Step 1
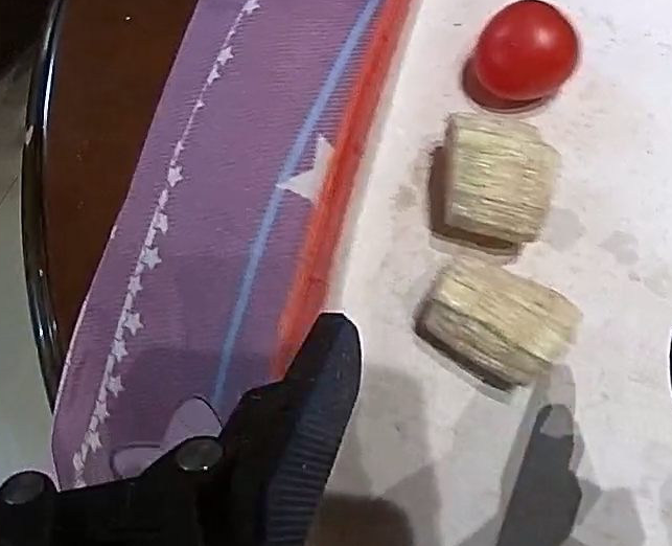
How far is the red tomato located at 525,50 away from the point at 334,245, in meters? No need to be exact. 0.08 meters.
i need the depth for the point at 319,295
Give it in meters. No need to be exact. 0.17 meters.
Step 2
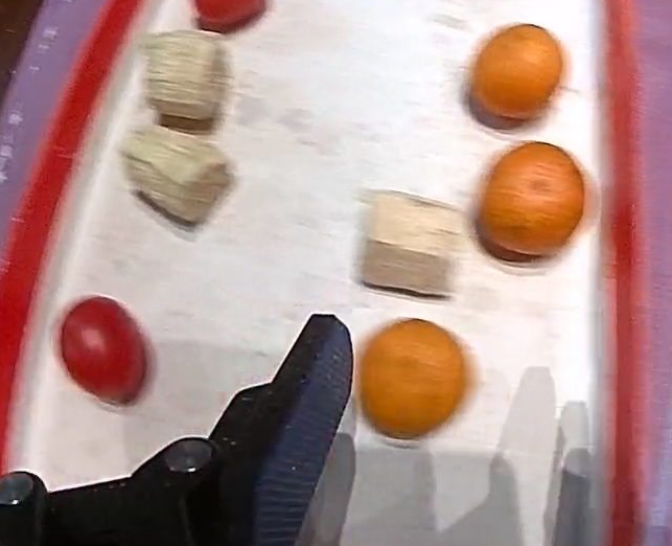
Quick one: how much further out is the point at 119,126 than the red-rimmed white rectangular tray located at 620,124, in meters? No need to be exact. 0.05 meters.
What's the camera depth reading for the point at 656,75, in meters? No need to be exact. 0.22 meters.
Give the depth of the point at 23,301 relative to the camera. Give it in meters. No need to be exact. 0.21 meters.
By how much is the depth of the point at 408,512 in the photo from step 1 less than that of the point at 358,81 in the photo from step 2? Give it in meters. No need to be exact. 0.07 meters.
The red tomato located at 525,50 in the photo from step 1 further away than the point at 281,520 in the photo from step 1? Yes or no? Yes.
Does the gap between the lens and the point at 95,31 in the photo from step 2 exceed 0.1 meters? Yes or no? Yes.
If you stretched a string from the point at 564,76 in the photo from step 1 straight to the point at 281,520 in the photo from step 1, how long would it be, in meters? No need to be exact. 0.16 meters.
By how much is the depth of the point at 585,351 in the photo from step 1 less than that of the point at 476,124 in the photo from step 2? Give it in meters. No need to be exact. 0.05 meters.
